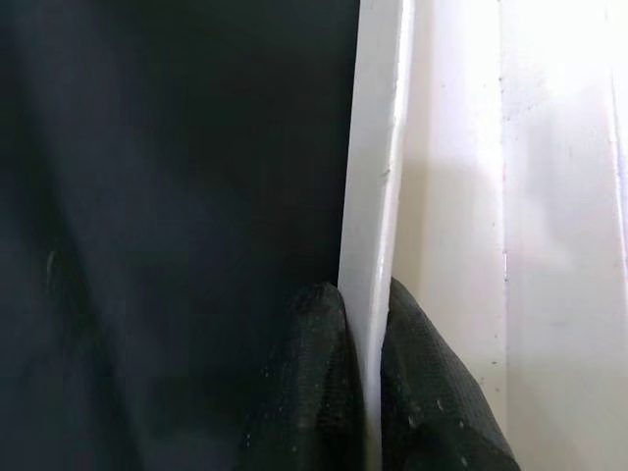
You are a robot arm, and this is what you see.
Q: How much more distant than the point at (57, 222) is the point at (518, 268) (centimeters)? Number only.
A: 3.3
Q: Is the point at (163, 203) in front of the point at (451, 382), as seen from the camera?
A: no
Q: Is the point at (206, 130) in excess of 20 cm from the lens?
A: no
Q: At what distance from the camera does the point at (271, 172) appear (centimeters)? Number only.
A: 11.3
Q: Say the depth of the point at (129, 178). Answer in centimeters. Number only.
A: 10.8
